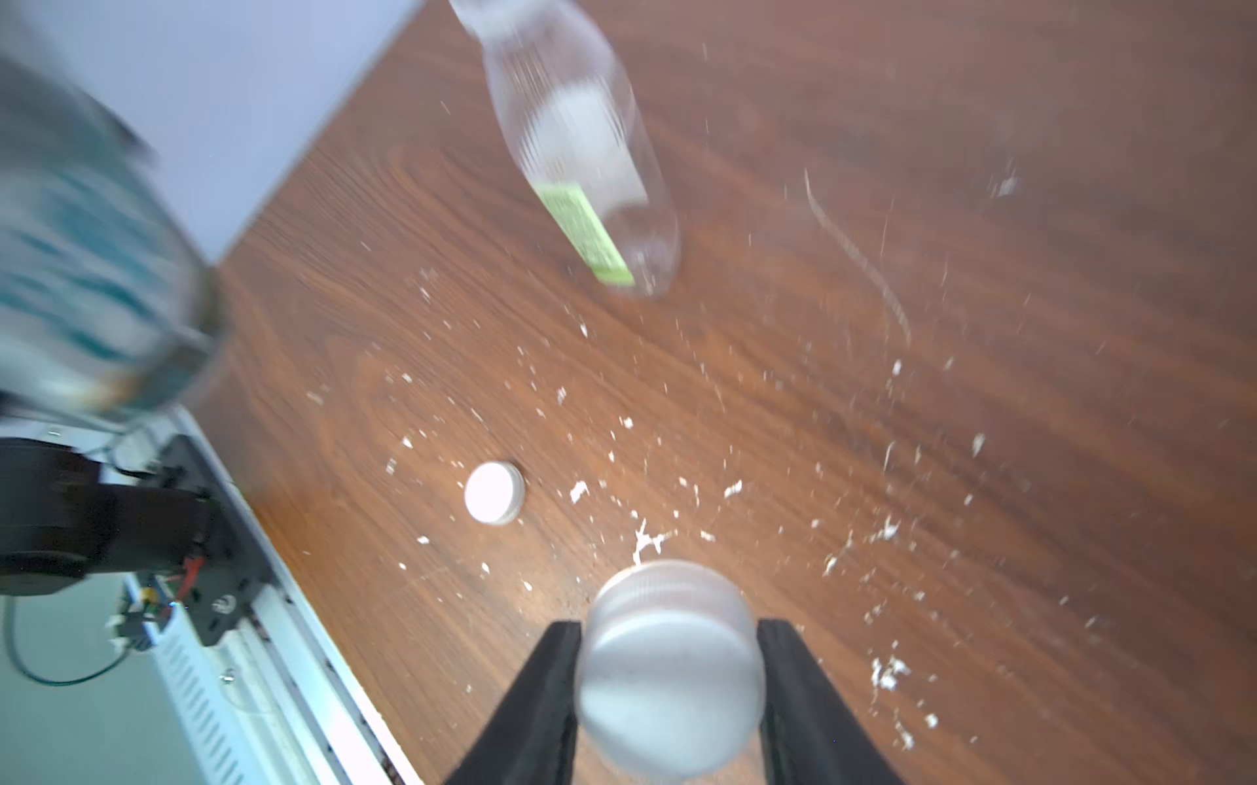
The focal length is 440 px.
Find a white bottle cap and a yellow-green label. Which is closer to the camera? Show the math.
White bottle cap: at (495, 483), depth ~ 31.8 cm
Yellow-green label: at (565, 200), depth ~ 23.5 cm
Compare the depths: 23.5 < 31.8
Closer: yellow-green label
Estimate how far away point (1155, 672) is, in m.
0.206
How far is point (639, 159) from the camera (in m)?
0.247
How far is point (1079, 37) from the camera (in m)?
0.307
